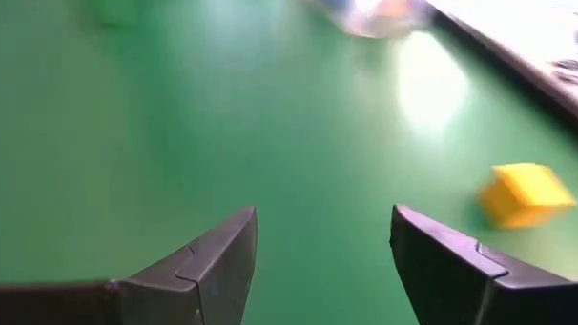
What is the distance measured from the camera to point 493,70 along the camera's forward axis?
1.118ft

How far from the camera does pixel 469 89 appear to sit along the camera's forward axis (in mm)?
308

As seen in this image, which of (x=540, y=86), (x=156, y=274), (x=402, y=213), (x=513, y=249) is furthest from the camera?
(x=540, y=86)

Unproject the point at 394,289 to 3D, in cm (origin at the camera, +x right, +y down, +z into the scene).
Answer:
(5.8, 7.0, 16.7)

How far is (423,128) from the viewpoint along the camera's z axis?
25.7 centimetres

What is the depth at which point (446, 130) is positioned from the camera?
0.261 meters

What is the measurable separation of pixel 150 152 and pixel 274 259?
10.7cm

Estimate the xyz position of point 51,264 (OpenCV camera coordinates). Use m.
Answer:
(-0.116, 0.050, 0.152)

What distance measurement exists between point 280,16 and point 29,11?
9.38 inches

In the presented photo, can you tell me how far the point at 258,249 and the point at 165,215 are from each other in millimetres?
56

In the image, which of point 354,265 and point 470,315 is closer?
point 470,315

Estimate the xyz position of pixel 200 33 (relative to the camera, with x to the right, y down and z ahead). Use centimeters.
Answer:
(-8.6, -12.6, 30.3)

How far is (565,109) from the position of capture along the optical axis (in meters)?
0.292

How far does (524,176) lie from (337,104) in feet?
0.467

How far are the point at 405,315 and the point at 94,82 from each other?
0.265 m

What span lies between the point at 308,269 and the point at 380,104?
165 millimetres

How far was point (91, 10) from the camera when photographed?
0.996ft

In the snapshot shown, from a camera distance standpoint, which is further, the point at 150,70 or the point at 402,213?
the point at 150,70

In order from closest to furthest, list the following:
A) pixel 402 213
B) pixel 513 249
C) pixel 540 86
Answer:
1. pixel 402 213
2. pixel 513 249
3. pixel 540 86

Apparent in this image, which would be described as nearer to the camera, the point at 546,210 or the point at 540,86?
the point at 546,210

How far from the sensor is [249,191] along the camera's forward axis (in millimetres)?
194

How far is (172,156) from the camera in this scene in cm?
20.3

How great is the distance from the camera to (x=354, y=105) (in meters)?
0.264
